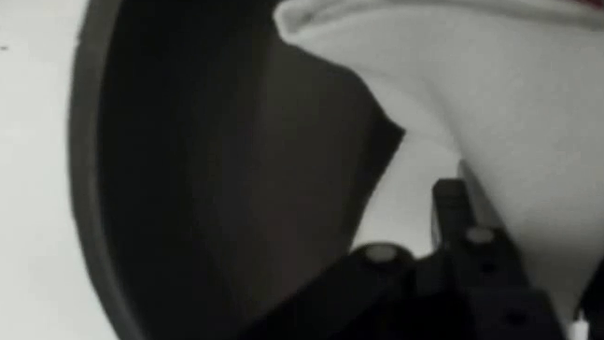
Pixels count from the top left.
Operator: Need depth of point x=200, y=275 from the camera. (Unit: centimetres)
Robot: 22.8 centimetres
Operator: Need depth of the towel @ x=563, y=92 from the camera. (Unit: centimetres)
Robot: 13.2 centimetres
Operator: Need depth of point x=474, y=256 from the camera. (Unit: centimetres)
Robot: 11.8 centimetres
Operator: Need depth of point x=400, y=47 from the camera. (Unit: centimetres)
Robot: 14.5 centimetres
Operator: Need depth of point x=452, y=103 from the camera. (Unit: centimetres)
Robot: 14.3 centimetres
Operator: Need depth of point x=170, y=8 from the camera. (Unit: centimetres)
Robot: 18.5 centimetres
